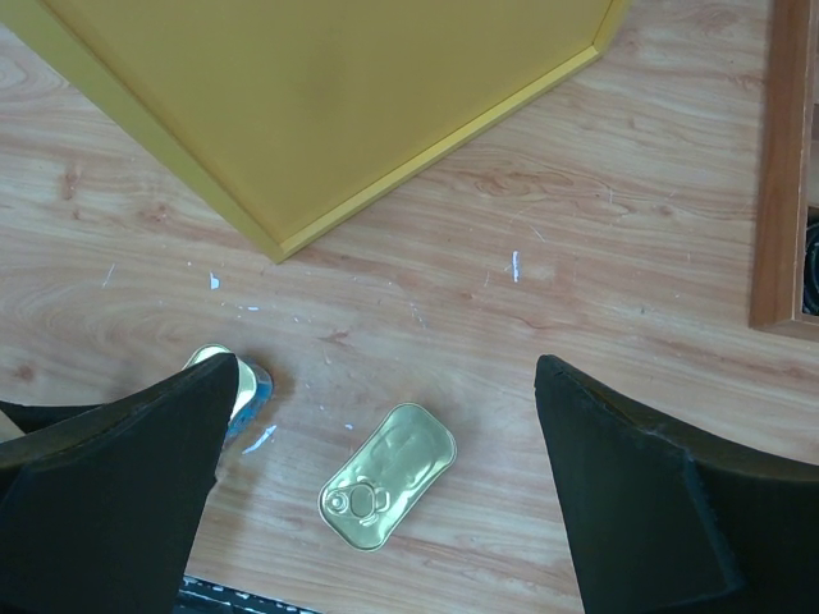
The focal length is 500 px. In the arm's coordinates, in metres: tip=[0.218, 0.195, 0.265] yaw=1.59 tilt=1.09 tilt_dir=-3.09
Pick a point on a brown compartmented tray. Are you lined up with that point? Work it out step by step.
Brown compartmented tray: pixel (788, 188)
Spot straight below the gripper: (414, 398)
Offset right in the picture ≈ 0.288 m
Offset up in the picture ≈ 0.156 m
Picture right, in the arm's axes = (cos(yaw), sin(yaw)) = (cos(1.59), sin(1.59)) = (-0.019, 1.000)
Picture up, in the arm's axes = (-sin(yaw), cos(yaw)) = (-1.000, -0.019)
Move = offset right * picture right + offset up * picture up = 0.288 * (-0.019, 1.000) + 0.156 * (-1.000, -0.019) = (-0.161, 0.285) m
Target = tip + move = (0.218, 0.195) + (-0.161, 0.285) = (0.057, 0.480) m
Distance to move = sqrt((-0.161)^2 + 0.285^2) = 0.327 m
Lined up (within 0.02 m)? 0.327 >= 0.02, so no
